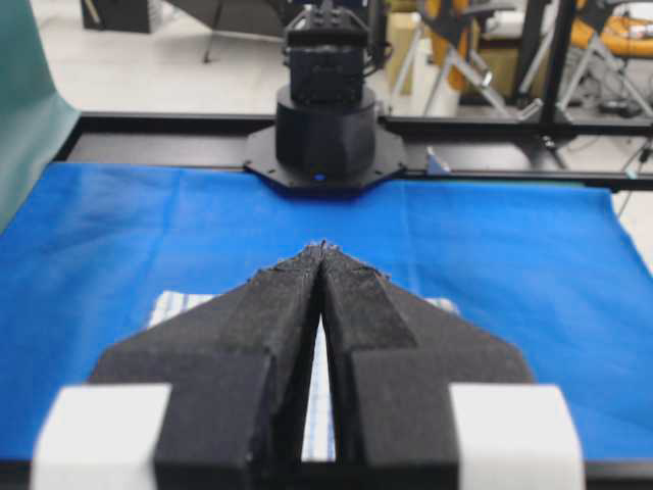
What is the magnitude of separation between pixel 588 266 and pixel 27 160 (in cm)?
65.2

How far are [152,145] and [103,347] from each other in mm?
853

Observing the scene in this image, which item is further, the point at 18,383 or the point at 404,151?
the point at 404,151

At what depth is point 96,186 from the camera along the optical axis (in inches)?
30.93

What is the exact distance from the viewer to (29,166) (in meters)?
0.783

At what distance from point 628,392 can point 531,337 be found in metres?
0.016

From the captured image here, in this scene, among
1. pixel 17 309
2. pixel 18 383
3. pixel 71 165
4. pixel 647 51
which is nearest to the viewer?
pixel 18 383

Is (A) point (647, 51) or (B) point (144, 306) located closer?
(B) point (144, 306)

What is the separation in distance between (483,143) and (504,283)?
36.1cm

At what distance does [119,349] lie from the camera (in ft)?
0.315

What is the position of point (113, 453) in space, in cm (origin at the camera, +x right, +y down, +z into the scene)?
(-3.0, 3.2, 9.8)

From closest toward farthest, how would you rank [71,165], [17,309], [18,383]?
[18,383] → [17,309] → [71,165]

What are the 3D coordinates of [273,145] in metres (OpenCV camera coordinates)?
(-0.055, -0.127, 0.862)

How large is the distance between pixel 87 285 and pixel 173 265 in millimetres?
84

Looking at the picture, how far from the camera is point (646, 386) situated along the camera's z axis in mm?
88

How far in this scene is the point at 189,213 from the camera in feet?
2.427

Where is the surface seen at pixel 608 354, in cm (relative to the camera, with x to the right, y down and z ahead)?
(4.2, 1.6, 9.2)

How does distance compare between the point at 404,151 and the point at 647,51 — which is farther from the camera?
the point at 647,51

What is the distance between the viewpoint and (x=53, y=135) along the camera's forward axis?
2.845 feet

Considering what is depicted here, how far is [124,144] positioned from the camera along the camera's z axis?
0.914 meters

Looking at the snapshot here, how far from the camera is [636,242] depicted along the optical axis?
712 mm

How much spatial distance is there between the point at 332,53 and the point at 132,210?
0.289 m

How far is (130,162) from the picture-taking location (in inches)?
33.95
